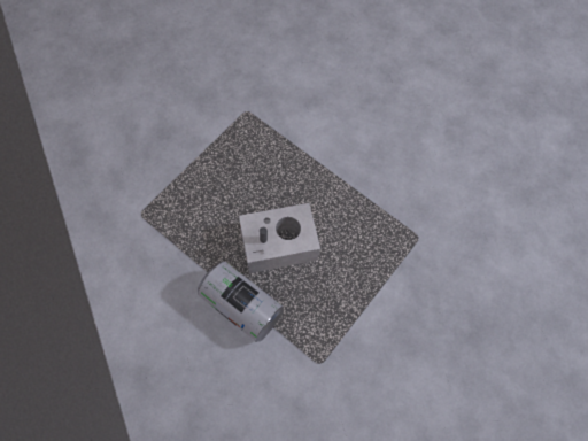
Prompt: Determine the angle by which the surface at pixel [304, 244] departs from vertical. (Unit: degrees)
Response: 89

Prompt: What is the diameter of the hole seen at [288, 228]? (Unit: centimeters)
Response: 4

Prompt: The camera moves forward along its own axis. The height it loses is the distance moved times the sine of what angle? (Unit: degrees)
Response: 68

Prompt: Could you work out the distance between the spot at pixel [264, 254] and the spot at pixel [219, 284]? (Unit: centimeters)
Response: 8

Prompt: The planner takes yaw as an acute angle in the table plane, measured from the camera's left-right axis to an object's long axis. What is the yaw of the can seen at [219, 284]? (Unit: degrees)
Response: 38

